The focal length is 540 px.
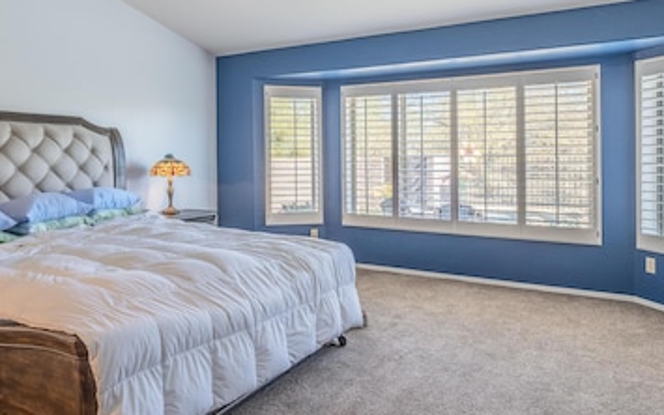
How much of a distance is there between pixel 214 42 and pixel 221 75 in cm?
50

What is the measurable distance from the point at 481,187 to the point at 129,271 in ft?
12.6

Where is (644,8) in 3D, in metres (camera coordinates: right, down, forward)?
(2.32, -1.51, 4.26)

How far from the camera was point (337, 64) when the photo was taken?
5.54 meters

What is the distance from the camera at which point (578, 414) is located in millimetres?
2832

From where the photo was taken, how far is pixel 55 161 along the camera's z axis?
4.25m

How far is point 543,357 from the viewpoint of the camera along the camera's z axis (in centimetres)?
359

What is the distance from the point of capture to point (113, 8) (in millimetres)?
4851

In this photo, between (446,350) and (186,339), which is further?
(446,350)

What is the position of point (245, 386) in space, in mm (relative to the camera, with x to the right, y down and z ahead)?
(-406, 817, 2505)

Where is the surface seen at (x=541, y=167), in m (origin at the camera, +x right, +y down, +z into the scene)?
(1.89, -0.38, 5.16)

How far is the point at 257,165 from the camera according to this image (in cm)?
606

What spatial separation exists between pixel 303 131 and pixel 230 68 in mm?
1127

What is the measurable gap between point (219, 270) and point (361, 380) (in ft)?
3.55

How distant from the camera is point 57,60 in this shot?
4.37 meters

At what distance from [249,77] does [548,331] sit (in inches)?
153

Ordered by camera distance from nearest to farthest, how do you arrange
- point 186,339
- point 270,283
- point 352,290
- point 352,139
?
point 186,339
point 270,283
point 352,290
point 352,139

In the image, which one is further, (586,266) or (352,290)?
(586,266)

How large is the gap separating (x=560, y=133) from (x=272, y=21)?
285 cm

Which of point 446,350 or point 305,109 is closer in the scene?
point 446,350

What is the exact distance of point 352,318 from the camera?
11.7 feet

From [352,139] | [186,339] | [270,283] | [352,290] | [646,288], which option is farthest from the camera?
[352,139]

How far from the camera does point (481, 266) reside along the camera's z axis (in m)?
5.55
